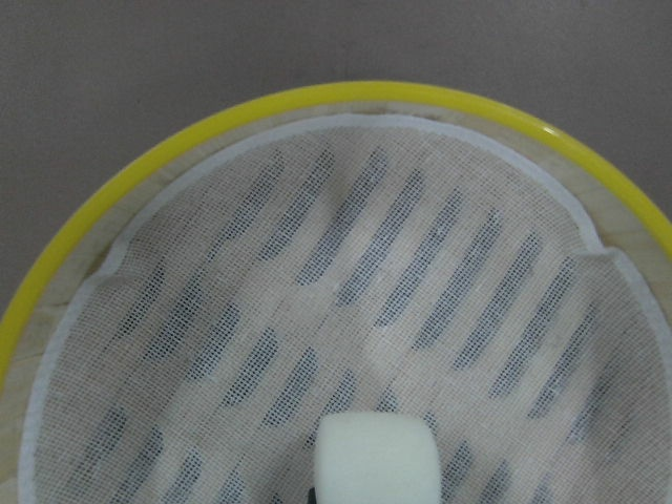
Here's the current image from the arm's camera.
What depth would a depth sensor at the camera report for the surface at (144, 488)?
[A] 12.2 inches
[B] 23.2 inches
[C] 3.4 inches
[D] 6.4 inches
[D] 6.4 inches
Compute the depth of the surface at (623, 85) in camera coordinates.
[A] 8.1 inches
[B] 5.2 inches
[A] 8.1 inches
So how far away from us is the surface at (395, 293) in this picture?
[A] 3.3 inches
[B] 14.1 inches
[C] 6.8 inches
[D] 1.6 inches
[C] 6.8 inches
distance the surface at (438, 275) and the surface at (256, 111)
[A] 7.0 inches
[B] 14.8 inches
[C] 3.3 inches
[C] 3.3 inches
